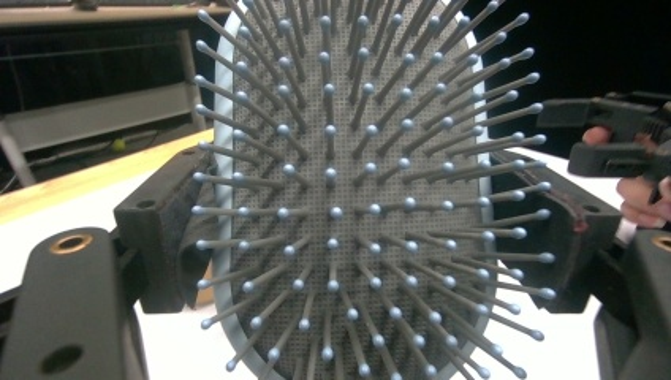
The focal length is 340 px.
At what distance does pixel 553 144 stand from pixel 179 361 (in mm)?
552

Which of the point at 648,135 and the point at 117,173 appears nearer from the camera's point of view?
the point at 648,135

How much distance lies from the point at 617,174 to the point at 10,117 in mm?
1767

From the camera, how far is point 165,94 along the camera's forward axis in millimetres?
1677

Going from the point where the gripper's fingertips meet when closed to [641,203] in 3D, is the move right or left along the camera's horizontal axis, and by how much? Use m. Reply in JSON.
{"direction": "right", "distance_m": 0.249}

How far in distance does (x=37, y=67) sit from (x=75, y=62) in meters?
0.130

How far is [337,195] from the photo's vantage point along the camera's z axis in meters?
0.087

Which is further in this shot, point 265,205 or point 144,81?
point 144,81

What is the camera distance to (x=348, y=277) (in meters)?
0.085

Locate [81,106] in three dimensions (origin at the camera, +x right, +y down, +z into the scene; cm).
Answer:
(-107.4, -35.4, 143.5)

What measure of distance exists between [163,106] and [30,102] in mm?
497

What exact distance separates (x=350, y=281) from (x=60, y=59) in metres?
1.807

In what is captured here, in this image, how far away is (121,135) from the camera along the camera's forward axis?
6.013 feet

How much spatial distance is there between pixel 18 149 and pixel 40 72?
0.325 metres

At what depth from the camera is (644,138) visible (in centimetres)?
26.8

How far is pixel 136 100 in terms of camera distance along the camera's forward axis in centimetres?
159.1

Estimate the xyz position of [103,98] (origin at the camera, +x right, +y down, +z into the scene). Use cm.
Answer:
(-102.1, -40.3, 149.6)

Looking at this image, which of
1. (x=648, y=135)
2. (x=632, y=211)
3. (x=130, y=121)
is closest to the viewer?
(x=648, y=135)

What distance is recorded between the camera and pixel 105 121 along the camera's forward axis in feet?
4.977

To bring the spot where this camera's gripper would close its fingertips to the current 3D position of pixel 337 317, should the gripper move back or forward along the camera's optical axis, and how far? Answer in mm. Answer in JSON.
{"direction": "back", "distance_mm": 23}

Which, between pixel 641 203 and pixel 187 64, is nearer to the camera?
pixel 641 203

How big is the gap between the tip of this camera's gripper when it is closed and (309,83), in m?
0.033

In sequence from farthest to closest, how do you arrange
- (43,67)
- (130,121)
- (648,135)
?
(130,121)
(43,67)
(648,135)

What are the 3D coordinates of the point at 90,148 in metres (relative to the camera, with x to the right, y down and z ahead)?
(-1.302, -0.227, 1.810)

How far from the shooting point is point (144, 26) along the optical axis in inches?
40.06

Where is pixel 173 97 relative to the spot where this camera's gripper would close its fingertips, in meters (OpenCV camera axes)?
(-0.820, -0.463, 1.604)

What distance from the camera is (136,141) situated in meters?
1.859
